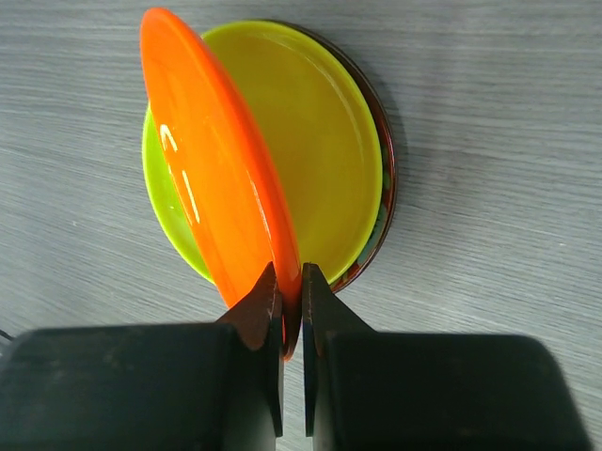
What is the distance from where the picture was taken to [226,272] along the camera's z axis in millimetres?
202

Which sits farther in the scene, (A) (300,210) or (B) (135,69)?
(B) (135,69)

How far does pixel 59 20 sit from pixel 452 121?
28.1cm

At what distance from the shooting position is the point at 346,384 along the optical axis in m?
0.04

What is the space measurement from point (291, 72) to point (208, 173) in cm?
6.4

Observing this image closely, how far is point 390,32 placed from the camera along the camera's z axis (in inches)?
6.89

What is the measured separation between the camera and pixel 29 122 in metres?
0.31

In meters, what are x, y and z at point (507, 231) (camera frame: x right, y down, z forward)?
(0.099, 0.003, 0.176)

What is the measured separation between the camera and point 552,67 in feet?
0.50

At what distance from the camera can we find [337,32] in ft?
0.61

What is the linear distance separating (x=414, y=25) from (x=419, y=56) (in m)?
0.01

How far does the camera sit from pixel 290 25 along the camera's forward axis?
19.0 centimetres

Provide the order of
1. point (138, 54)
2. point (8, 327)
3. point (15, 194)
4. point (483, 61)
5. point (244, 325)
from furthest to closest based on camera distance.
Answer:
point (8, 327) > point (15, 194) > point (138, 54) > point (483, 61) > point (244, 325)

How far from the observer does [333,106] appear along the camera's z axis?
0.16 metres

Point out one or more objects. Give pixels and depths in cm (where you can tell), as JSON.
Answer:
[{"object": "dark red plate", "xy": [384, 160], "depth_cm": 17.0}, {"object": "orange plate", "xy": [212, 160]}, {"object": "lime green plate", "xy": [310, 141], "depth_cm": 17.6}]

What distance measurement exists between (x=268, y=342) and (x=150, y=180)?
162mm

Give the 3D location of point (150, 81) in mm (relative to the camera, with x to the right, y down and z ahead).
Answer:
(-75, -71, 181)

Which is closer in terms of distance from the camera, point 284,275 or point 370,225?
point 284,275
